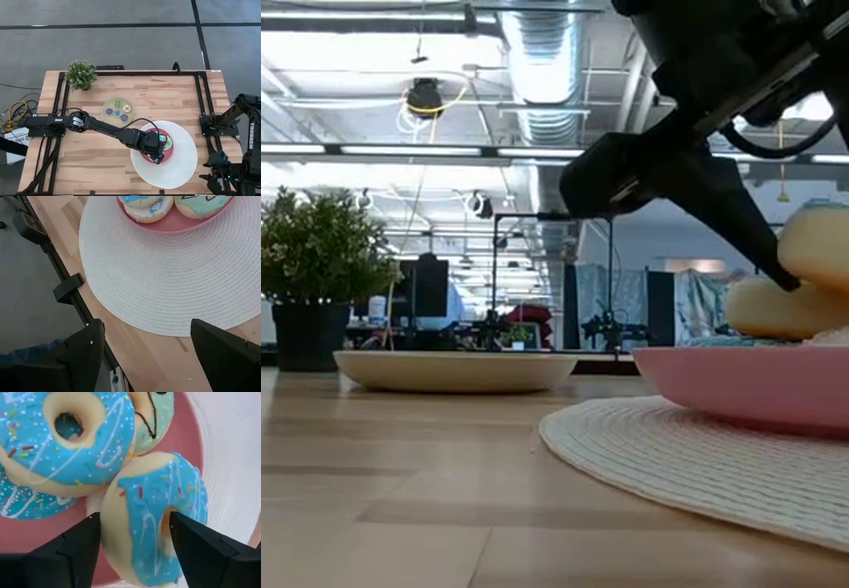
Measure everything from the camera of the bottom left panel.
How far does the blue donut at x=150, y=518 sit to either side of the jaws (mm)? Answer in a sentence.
Measured sideways from the fingers, the position of the blue donut at x=150, y=518 is 5 mm right.
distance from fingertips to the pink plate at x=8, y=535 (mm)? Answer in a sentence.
The gap between the jaw tips and the pink plate at x=8, y=535 is about 94 mm.
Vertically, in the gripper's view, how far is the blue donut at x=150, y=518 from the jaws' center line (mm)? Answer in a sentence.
The tool-frame vertical offset from the gripper line to the blue donut at x=150, y=518 comes out to 9 mm up.
